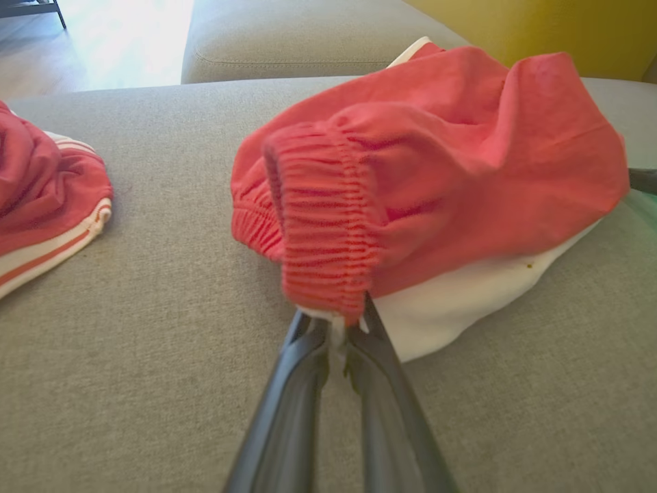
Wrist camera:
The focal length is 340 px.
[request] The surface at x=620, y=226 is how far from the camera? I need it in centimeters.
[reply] About 20.8 cm.
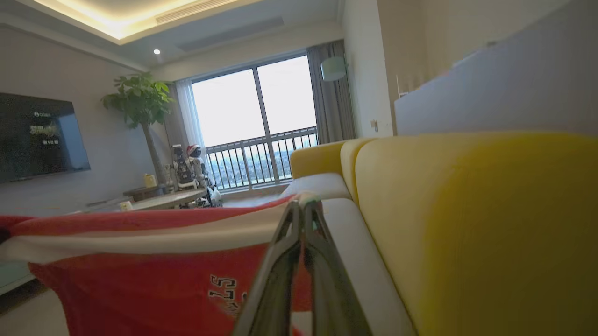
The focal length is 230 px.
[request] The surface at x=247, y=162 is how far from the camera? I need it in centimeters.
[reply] About 341.0 cm.
